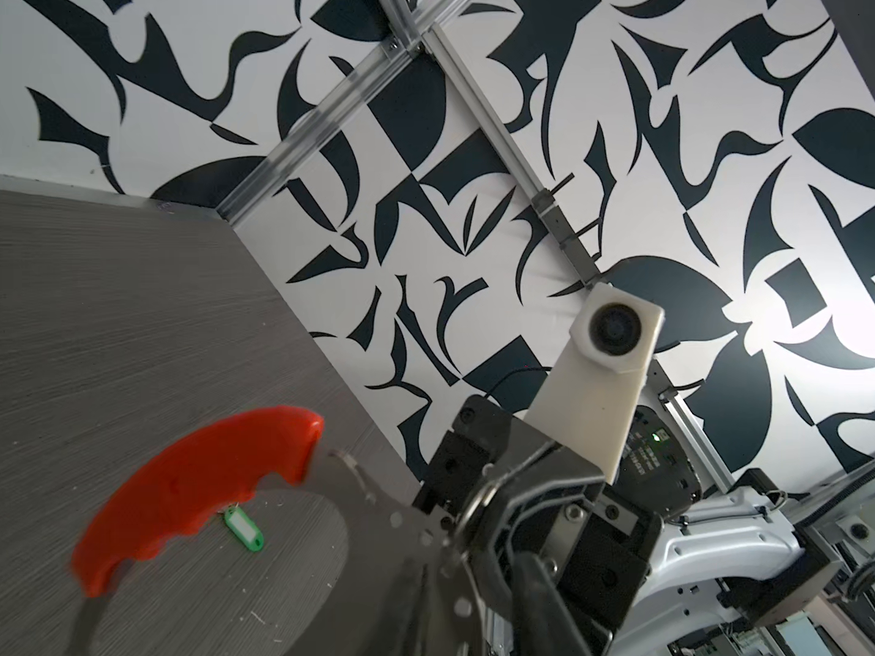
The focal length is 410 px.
For alignment with the green key tag at (x=242, y=526), would you move the gripper left or right? Tell me briefly.

Confirmed: left.

Along the line the hand is pointing, how far ahead of the fingertips does the green key tag at (x=242, y=526) lie? No need to be exact. Answer in a sentence.

It's 221 mm.

